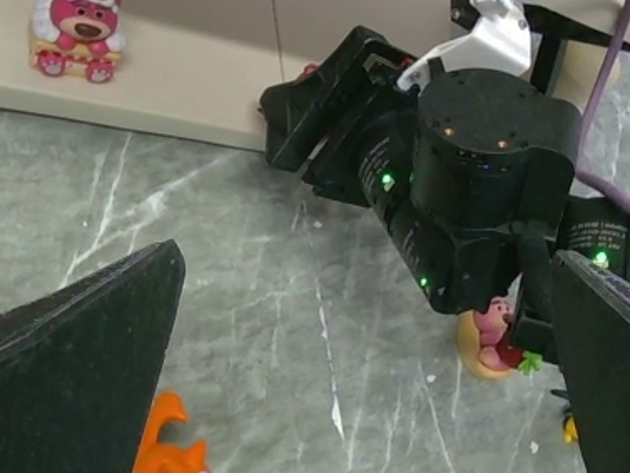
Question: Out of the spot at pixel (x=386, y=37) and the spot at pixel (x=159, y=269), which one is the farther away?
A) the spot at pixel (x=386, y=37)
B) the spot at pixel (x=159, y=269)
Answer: A) the spot at pixel (x=386, y=37)

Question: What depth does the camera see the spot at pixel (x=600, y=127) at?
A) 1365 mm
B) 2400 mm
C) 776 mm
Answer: C) 776 mm

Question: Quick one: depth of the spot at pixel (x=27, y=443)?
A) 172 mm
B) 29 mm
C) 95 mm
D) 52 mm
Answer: C) 95 mm

